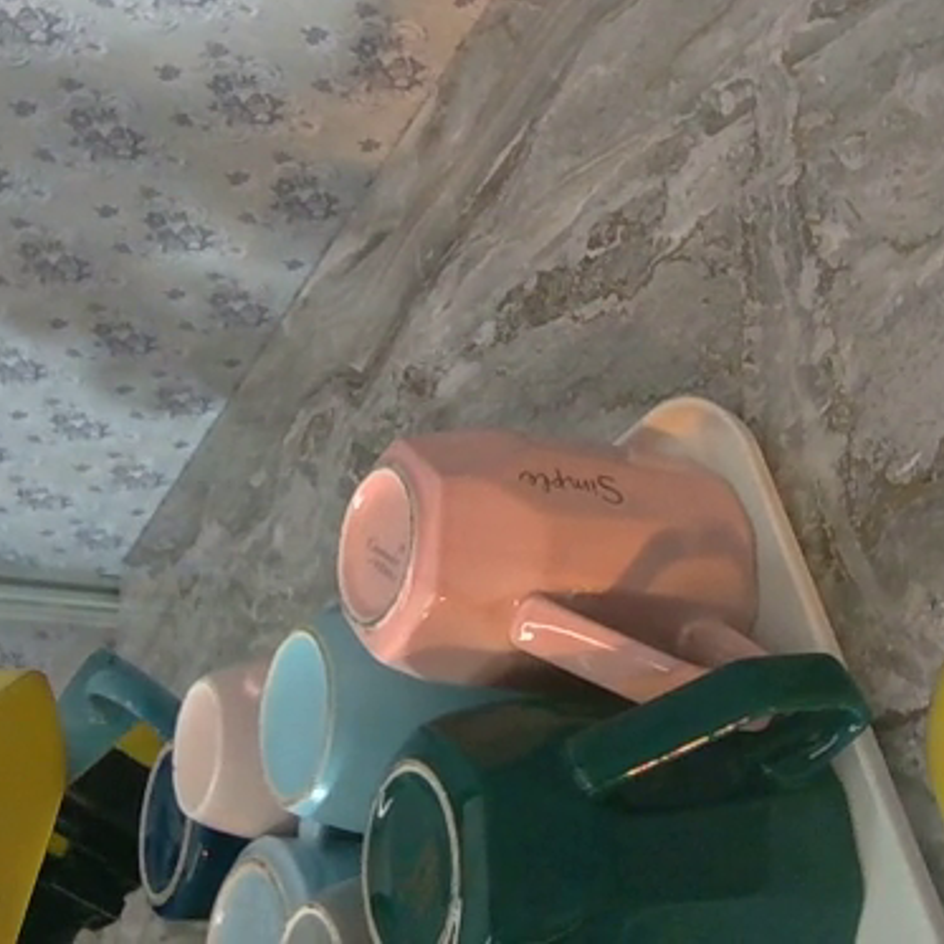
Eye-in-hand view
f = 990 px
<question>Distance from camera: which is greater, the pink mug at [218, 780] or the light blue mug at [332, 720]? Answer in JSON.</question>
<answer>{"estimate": "pink mug"}</answer>
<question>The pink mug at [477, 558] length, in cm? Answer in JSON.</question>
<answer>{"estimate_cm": 12.8}</answer>
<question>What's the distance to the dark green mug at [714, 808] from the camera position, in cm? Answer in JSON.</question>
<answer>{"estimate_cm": 24.1}</answer>
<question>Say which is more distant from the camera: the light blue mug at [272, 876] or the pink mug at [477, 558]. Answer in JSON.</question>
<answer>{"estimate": "light blue mug"}</answer>
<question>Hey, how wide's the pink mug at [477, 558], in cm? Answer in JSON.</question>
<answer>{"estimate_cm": 6.6}</answer>
